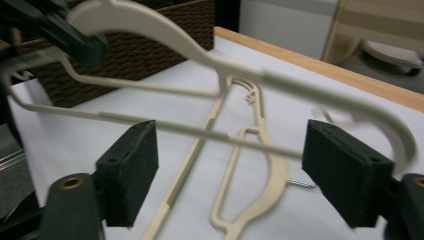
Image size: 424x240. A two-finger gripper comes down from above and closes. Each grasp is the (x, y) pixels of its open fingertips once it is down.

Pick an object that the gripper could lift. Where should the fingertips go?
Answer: [[191, 106], [200, 88]]

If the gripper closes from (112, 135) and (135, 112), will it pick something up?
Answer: Yes

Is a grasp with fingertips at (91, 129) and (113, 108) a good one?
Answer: Yes

